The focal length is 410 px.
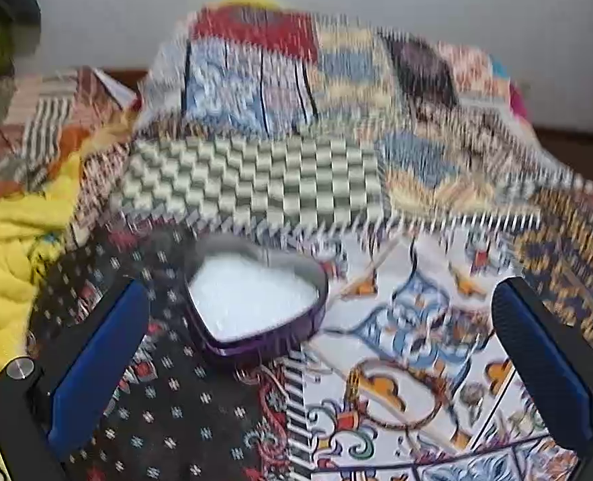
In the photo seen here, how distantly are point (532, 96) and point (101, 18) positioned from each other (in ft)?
6.35

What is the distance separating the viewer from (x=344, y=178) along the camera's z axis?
0.37 meters

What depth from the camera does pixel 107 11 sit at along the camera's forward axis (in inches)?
49.38

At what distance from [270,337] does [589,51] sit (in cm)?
209.6

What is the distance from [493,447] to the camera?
0.22 metres

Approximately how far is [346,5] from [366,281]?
1.35 m

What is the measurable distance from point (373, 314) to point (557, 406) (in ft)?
0.73

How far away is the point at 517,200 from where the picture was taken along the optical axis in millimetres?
394

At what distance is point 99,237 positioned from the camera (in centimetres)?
31.7

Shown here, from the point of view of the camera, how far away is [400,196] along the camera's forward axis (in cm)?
36.3

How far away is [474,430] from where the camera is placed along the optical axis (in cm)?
22.7

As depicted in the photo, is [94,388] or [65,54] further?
[65,54]

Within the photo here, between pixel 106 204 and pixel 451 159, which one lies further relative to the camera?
pixel 451 159

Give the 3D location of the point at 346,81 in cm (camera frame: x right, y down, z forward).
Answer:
(8.8, -27.7, 68.0)

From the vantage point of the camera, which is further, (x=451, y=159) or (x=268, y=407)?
(x=451, y=159)

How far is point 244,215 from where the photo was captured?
35.6 centimetres

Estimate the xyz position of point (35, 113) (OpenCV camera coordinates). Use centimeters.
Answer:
(-62.0, -26.5, 79.5)

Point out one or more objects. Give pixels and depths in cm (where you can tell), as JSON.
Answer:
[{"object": "thin bangle", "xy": [402, 392]}, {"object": "purple heart-shaped box", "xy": [255, 307], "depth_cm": 26.8}]
